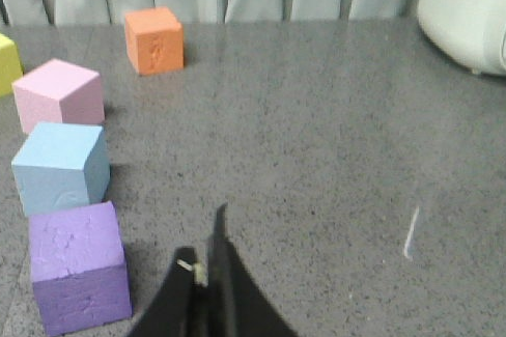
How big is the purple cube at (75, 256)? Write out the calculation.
Physical span ≈ 8.1 cm
Opposite edges: (66, 209), (89, 326)
Span in pixels = √((89 − 66)² + (326 − 209)²) = 119 px
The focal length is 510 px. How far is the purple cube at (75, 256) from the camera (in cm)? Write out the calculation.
Depth = focal length × physical span / span in pixels = 510 × 8.1 / 119 = 34.7 cm
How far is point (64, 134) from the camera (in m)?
0.437
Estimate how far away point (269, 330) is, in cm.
7.8
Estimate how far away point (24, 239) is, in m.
0.422
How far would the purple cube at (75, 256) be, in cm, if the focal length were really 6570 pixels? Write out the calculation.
Depth = focal length × physical span / span in pixels = 6570 × 8.1 / 119 = 447.2 cm
